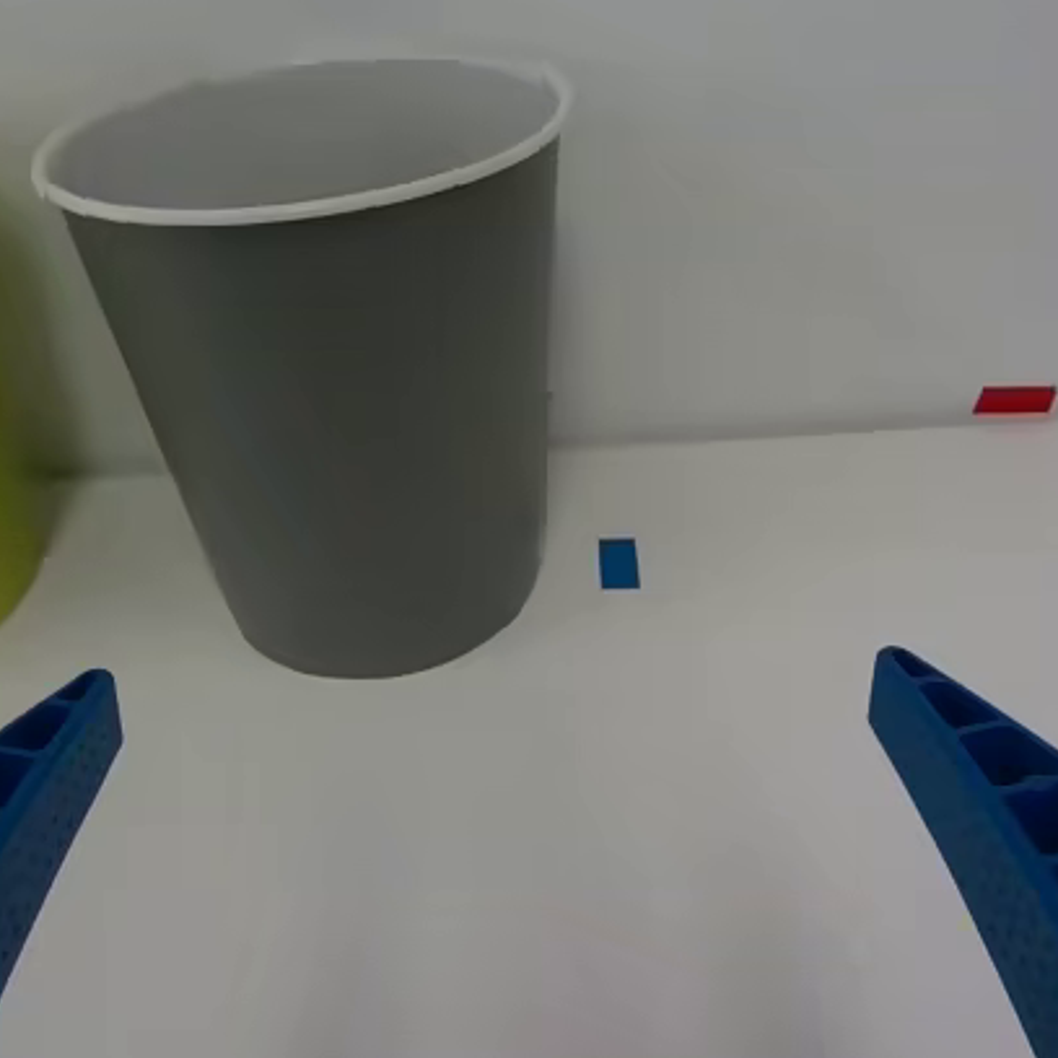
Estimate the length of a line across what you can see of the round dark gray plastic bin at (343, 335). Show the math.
Real size ≈ 27.4 cm
Opposite edges: (302, 66), (302, 667)
Apparent size = 667 − 66 = 601 px
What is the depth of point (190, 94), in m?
0.46
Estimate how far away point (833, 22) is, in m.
0.47
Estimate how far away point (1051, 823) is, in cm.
11.6
